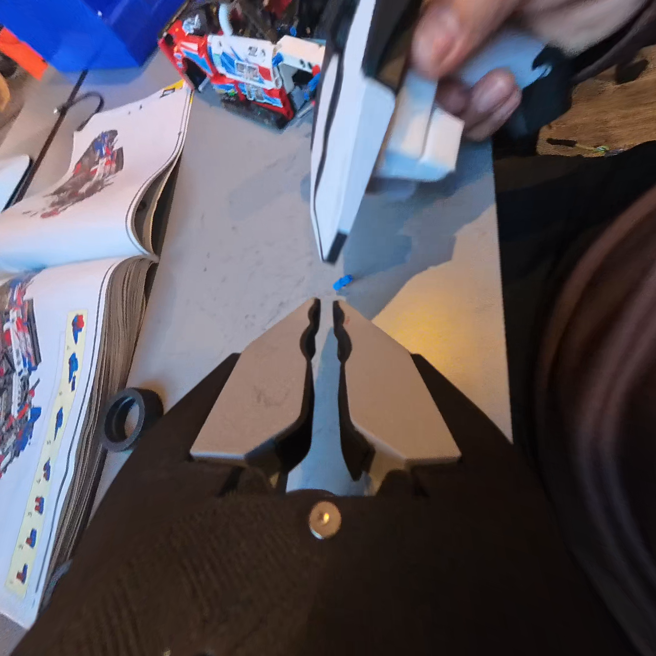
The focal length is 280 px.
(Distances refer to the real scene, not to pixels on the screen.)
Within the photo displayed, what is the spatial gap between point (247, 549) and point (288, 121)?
1.006 ft

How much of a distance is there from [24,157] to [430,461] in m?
0.679

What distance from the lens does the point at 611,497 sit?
0.420 feet

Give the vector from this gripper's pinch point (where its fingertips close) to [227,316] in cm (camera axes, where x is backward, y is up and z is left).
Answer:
(-5.3, -0.7, 7.5)

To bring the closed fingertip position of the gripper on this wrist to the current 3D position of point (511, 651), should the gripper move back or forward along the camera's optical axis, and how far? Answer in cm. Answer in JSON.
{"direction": "back", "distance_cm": 11.5}

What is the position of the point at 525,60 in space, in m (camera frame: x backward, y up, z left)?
(-0.134, 0.131, -0.096)

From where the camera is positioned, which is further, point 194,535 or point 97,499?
point 97,499

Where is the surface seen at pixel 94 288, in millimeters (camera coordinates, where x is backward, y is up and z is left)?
(-213, 30, 181)

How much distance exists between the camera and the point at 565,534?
162mm

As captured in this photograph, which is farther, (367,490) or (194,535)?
(367,490)

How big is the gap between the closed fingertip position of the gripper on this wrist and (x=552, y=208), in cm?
23.2

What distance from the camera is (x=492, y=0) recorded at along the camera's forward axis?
96 mm

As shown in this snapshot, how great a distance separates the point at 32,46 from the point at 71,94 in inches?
4.22

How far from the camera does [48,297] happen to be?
234 millimetres

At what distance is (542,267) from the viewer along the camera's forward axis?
0.231 metres

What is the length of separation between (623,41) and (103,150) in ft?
1.598

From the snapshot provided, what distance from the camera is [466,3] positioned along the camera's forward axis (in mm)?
95

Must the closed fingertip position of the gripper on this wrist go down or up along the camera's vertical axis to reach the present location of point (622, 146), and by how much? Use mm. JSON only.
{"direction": "up", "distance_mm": 513}

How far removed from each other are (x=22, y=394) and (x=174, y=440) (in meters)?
0.271

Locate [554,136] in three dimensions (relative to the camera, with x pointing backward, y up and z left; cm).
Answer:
(-87.2, 60.8, -71.7)

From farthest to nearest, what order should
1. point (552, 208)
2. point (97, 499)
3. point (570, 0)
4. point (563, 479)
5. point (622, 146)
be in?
1. point (622, 146)
2. point (552, 208)
3. point (97, 499)
4. point (563, 479)
5. point (570, 0)

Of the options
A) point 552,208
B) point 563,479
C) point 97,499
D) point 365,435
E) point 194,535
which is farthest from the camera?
point 552,208

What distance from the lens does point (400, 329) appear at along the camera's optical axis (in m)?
0.161

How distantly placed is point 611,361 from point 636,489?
0.055m

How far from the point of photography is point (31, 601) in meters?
0.169

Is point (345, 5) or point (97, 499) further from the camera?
point (97, 499)

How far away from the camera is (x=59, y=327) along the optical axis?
8.73 inches
